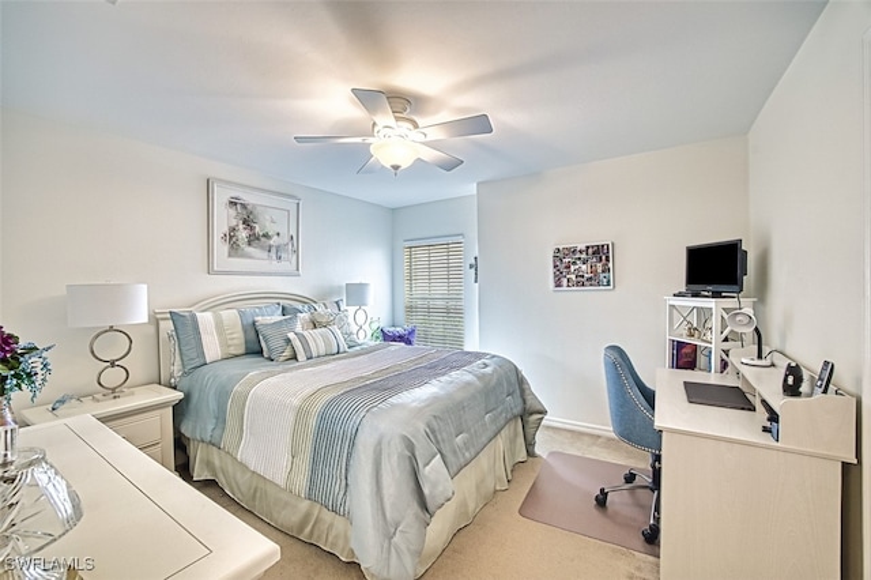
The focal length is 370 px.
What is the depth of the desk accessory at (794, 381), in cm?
147.8
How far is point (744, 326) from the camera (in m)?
2.115
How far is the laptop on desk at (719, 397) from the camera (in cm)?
196.3
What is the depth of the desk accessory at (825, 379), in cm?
139.1
